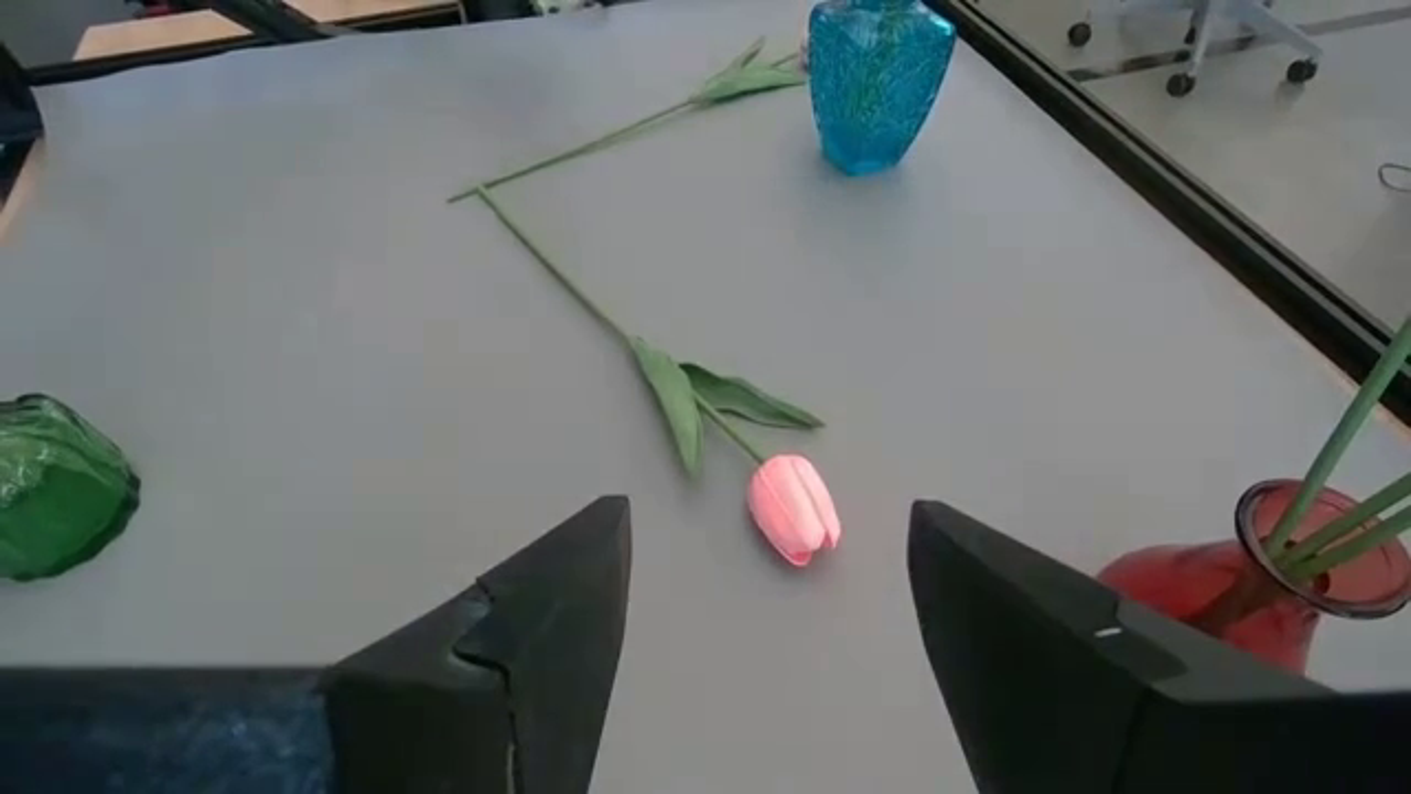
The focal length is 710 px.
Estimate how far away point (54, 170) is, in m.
0.495
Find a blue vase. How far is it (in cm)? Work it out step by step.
Position in the image: (878, 40)
Edges: (810, 87), (938, 87)
Size in the image = 938 - 810 = 128 px
Physical size ≈ 7.7 cm
Distance from the camera = focal length * physical size / size in the image = 710 * 7.7 / 128 = 42.7 cm
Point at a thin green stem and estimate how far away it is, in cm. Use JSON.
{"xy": [481, 190], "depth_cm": 46.8}
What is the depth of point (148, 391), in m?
0.371
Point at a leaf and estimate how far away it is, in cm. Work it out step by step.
Position in the image: (737, 398)
Edges: (691, 381), (823, 425)
Size in the image = sqrt((823 - 691)^2 + (425 - 381)^2) = 139 px
Physical size ≈ 6.9 cm
Distance from the camera = focal length * physical size / size in the image = 710 * 6.9 / 139 = 35.2 cm
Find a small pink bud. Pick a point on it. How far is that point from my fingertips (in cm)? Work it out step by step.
Where the fingertips would meet: at (778, 523), depth ≈ 10.9 cm
Small pink bud: at (790, 503), depth ≈ 29.4 cm
Ahead = object depth - fingertip depth = 29.4 - 10.9 = 18.5 cm
Right of the fingertips ≈ 2.3 cm
Down from the fingertips ≈ 2.3 cm
Straight-line distance = sqrt(ahead^2 + right^2 + down^2) = sqrt(18.5^2 + 2.3^2 + 2.3^2) = 18.8 cm
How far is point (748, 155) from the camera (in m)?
0.490
